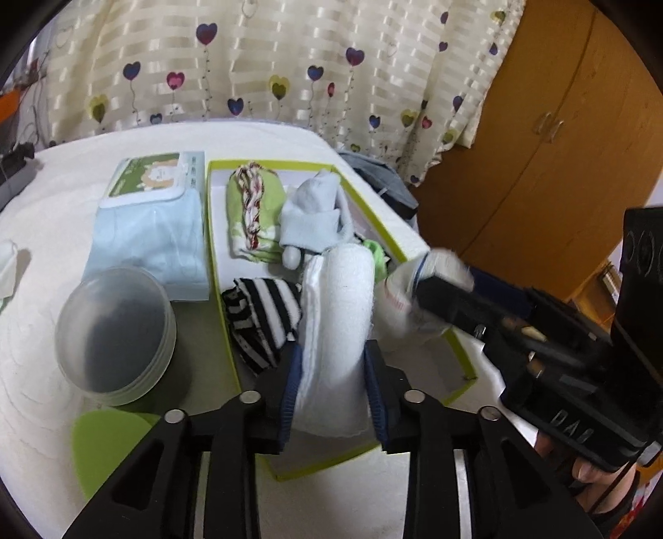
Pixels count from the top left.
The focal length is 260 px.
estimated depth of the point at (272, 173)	0.23 metres.
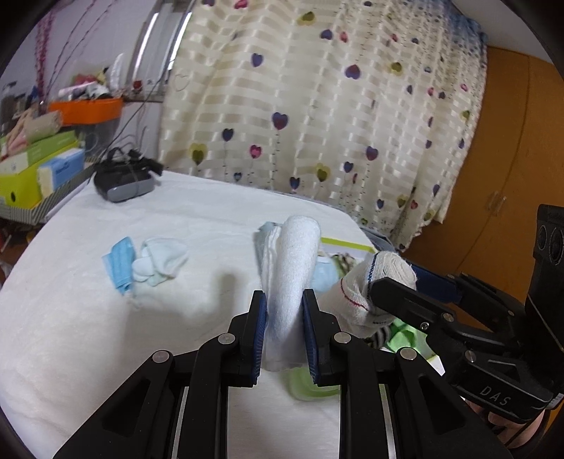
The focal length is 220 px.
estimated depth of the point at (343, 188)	0.85 metres.
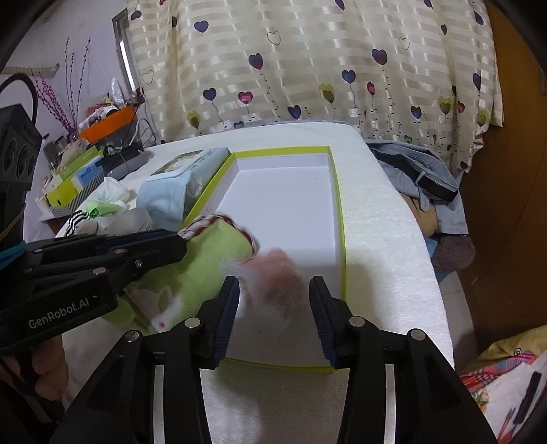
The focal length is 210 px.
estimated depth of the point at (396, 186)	0.50 metres.
